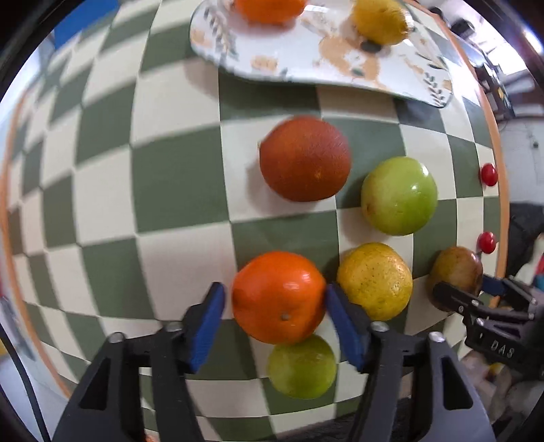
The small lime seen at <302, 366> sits five inches from the camera.
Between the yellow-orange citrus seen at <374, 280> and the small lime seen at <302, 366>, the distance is three inches.
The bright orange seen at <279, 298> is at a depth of four inches.
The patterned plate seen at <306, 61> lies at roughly five inches from the camera.
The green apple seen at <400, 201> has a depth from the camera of four inches.
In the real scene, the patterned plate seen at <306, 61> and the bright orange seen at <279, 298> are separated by seven inches, point to point.
